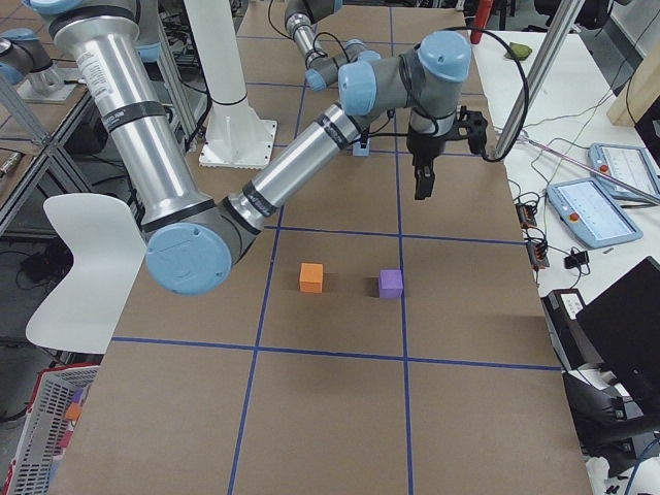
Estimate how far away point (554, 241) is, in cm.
134.4
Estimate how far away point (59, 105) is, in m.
1.643
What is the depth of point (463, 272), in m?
1.156
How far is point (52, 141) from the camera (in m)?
1.552
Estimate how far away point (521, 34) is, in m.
2.163
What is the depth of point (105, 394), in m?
0.951
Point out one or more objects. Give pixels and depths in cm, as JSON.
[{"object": "white plastic basket", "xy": [58, 395], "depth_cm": 166.0}, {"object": "orange circuit board", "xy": [537, 251], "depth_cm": 127.6}, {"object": "black monitor", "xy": [623, 324], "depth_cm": 86.5}]
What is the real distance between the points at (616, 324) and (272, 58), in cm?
171.8
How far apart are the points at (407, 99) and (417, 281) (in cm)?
66.7
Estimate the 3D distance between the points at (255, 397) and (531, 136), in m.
1.516
